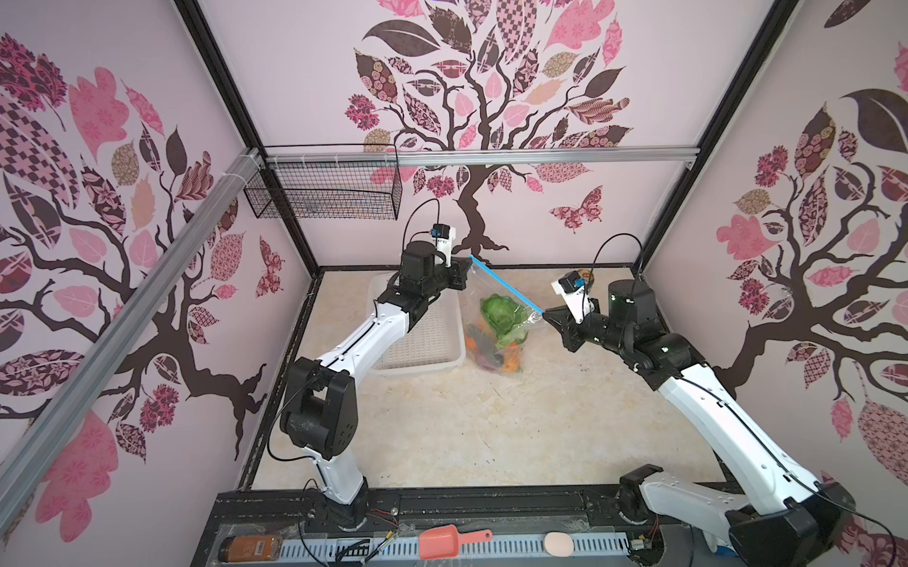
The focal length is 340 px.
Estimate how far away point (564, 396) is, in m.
0.934
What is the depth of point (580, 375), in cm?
97.2
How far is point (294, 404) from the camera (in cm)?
48.2
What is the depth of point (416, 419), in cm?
90.0
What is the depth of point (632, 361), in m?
0.532
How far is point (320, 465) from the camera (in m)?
0.547
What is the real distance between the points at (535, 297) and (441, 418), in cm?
40.9
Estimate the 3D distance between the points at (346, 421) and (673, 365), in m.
0.478
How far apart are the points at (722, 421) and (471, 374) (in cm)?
62.1
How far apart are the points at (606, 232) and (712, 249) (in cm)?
35.6
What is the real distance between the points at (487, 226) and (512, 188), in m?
0.161
